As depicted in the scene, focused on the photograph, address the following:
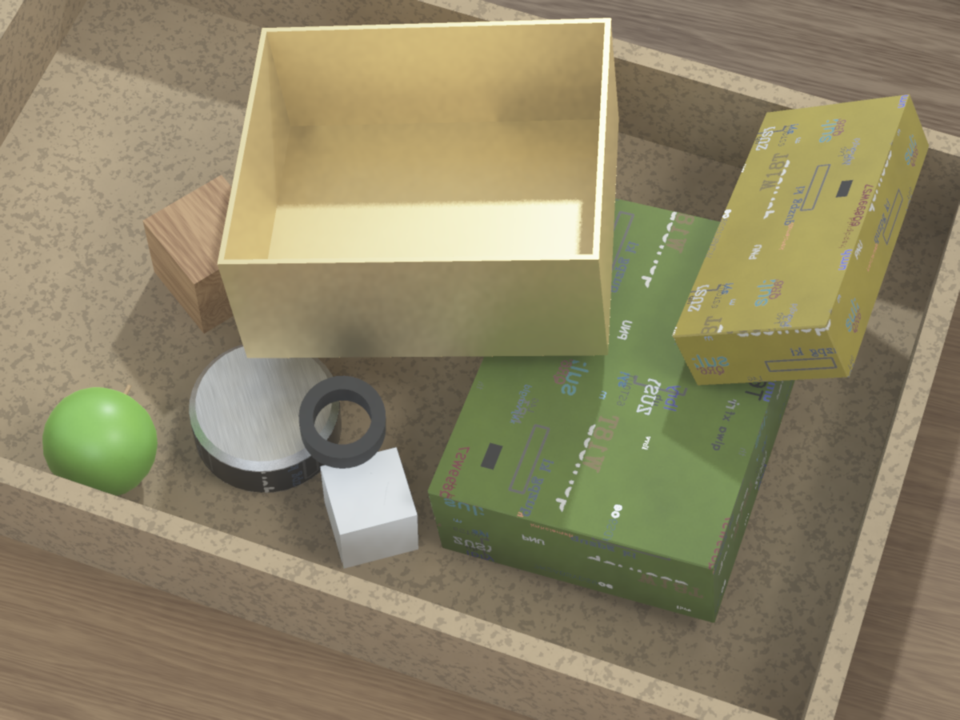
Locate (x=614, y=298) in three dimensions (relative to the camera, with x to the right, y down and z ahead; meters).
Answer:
(0.075, -0.035, 1.201)

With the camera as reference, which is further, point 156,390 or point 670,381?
point 156,390

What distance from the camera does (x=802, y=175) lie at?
1.196 m

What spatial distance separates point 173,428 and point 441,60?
0.864 feet

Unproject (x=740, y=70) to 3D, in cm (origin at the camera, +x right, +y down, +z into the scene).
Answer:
(29.9, -33.2, 245.0)

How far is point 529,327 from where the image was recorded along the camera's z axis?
1.146 metres

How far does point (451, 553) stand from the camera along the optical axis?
1.198 metres

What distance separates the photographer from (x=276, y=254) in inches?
48.31

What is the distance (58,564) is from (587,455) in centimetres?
30.4

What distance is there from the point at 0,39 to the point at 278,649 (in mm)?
412

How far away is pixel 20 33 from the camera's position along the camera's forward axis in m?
1.315

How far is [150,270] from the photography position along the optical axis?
1.292 metres

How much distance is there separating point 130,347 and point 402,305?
20.9cm

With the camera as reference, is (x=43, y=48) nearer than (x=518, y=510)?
No

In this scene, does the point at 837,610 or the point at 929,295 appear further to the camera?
the point at 929,295

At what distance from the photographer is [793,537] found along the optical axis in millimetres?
1205

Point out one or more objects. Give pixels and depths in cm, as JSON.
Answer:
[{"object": "box", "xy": [615, 444], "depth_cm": 114.9}]

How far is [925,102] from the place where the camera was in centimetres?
242.9
